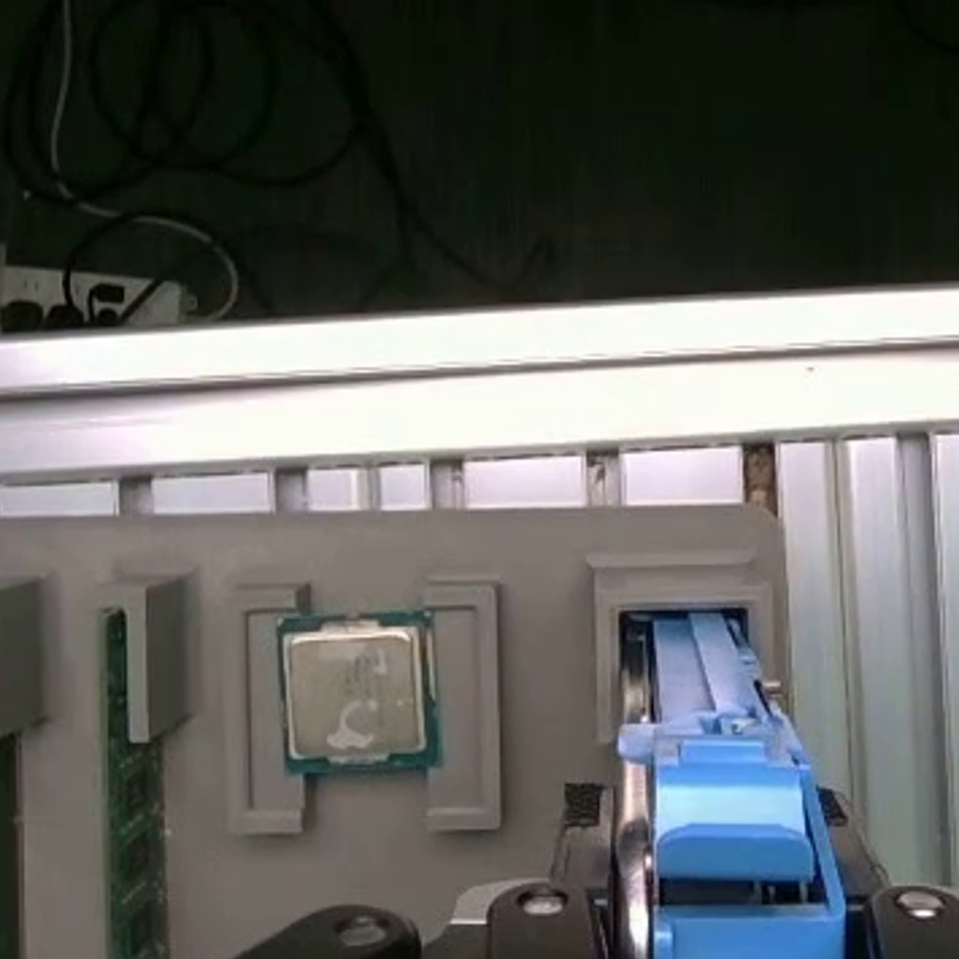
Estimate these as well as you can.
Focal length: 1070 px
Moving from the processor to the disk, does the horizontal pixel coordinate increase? yes
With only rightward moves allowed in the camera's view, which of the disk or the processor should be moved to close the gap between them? the processor
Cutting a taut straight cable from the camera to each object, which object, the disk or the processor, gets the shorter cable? the disk
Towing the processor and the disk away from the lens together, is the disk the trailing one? yes
